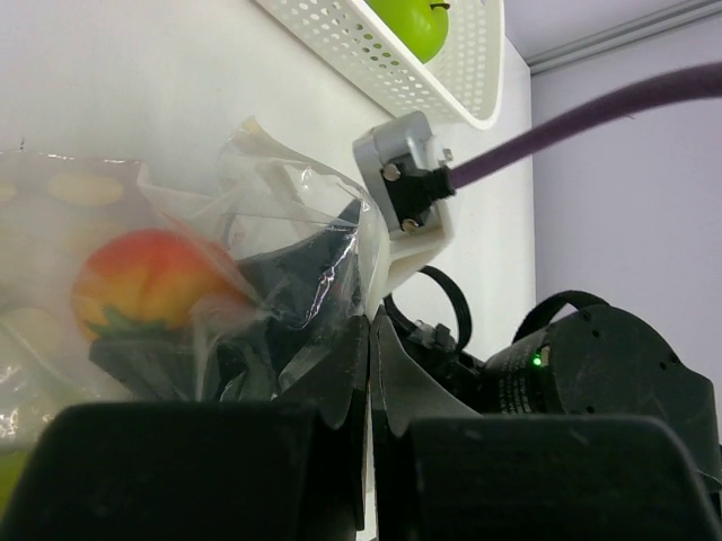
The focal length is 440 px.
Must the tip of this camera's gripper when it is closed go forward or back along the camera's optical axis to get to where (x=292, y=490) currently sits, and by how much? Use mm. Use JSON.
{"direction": "back", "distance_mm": 117}

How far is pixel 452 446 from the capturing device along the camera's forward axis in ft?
0.105

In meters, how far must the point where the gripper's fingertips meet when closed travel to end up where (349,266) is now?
0.027

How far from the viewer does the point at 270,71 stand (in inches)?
13.32

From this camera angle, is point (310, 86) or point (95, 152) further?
point (310, 86)

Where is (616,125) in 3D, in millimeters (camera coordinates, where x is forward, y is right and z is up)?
(764, 437, 255)

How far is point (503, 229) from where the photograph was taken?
68.2 cm

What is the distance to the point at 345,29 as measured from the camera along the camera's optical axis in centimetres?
33.0

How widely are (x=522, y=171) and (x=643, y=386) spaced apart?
688mm

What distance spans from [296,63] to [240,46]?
54 millimetres

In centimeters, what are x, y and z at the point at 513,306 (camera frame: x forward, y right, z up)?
(69.8, 23.3, -5.5)

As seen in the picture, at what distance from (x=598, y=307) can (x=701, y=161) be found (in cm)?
70.9

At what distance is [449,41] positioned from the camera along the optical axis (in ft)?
1.680

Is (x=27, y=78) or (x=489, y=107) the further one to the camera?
(x=489, y=107)

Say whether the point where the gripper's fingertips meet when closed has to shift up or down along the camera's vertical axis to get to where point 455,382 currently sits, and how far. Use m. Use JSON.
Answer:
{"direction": "down", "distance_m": 0.030}

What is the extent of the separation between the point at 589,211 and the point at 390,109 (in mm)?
498

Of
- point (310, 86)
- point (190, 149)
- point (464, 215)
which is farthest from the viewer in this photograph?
point (464, 215)

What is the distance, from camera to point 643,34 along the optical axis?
0.742 m

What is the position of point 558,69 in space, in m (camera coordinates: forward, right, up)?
(0.841, 0.370, 0.389)

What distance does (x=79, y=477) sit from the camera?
0.103 feet

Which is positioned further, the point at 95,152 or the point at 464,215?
the point at 464,215

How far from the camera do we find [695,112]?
2.271ft

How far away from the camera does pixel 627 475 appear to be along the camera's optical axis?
0.101ft

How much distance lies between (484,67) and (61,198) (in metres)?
0.433

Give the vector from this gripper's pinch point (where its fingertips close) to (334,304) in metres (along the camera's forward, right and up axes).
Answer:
(0.010, -0.013, 0.007)

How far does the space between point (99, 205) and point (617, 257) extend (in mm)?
756

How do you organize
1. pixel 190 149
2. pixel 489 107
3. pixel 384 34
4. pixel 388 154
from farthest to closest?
pixel 489 107 > pixel 384 34 > pixel 190 149 > pixel 388 154
